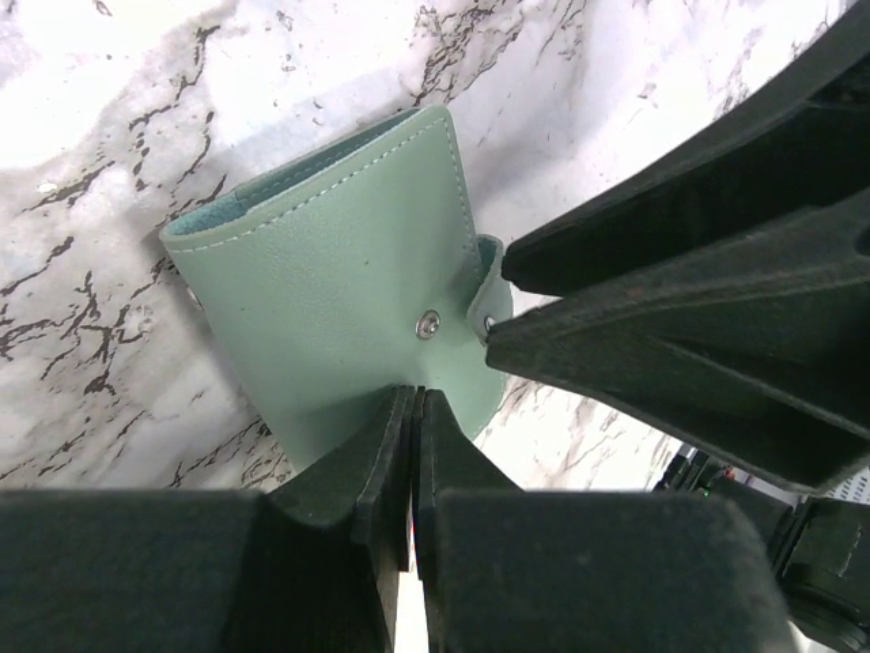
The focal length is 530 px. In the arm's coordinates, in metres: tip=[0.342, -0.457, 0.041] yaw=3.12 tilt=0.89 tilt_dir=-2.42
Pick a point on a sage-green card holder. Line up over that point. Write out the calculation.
Sage-green card holder: pixel (345, 282)
Where the gripper would land: (415, 400)
Error right in the image ≈ -0.022 m
Error up in the image ≈ 0.038 m
Image right, in the arm's axes = (cos(yaw), sin(yaw)) = (cos(3.12), sin(3.12)) = (-1.000, 0.022)
Image up, in the arm's axes = (-sin(yaw), cos(yaw)) = (-0.022, -1.000)
Move = error right × image right + error up × image up = -0.022 × (-1.000, 0.022) + 0.038 × (-0.022, -1.000) = (0.021, -0.038) m
Target = tip + move = (0.342, -0.457) + (0.021, -0.038) = (0.363, -0.495) m
Length of the move = √(0.021² + (-0.038)²) = 0.043 m
Lined up already (within 0.02 m)? 0.043 ≥ 0.02, so no
